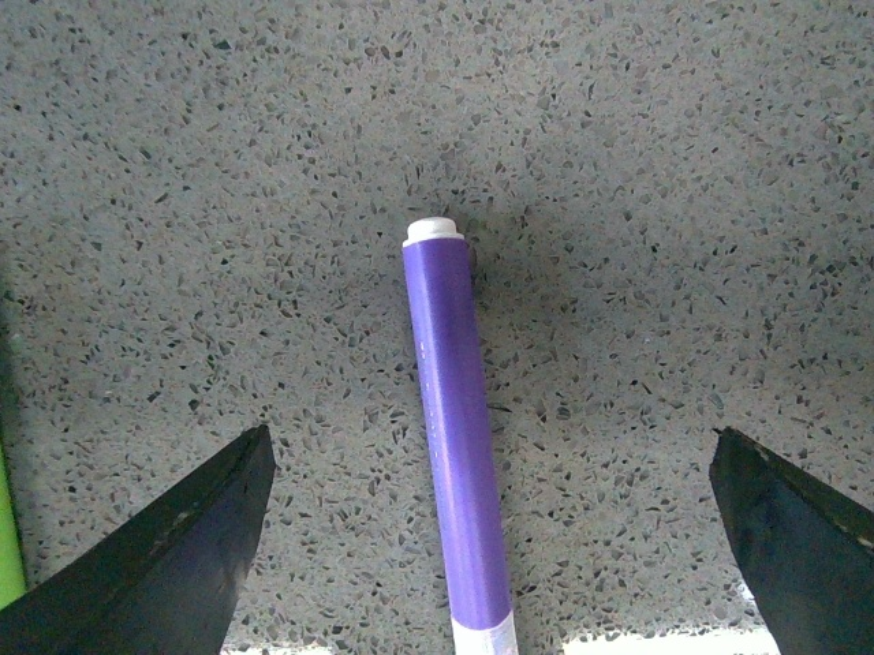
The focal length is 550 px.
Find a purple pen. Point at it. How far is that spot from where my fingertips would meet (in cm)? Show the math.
Where the fingertips would meet: at (484, 450), depth ≈ 10.2 cm
Purple pen: at (434, 249), depth ≈ 12.8 cm
Forward = object depth - fingertip depth = 12.8 - 10.2 = 2.6 cm
Right of the fingertips ≈ -0.9 cm
Down from the fingertips ≈ -4.2 cm
Distance = √(forward² + right² + down²) = √(2.6² + (-0.9)² + (-4.2)²) = 5.0 cm
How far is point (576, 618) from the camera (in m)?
0.139
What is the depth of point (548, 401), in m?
0.139
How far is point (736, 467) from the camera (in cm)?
9.2
